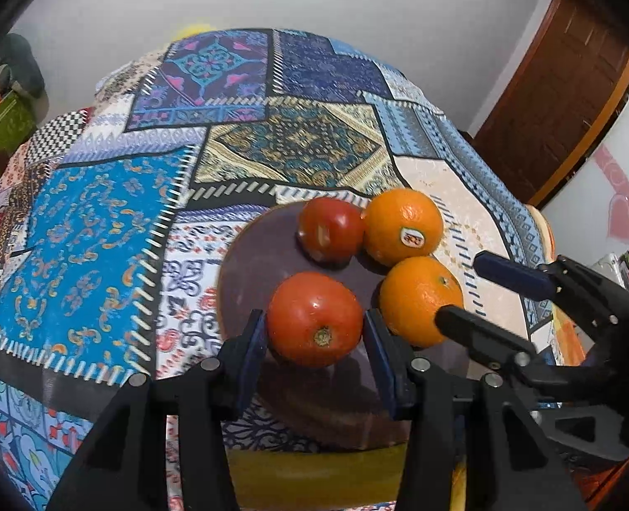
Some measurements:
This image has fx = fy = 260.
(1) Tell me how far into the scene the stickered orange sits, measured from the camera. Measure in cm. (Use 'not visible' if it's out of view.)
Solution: 16.6 centimetres
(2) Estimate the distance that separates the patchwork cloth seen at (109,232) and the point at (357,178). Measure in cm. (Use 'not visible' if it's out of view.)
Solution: 25.2 centimetres
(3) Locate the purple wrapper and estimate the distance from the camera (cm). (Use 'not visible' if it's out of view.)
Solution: not visible
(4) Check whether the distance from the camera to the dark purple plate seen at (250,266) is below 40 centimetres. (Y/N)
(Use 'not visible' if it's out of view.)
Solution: Y
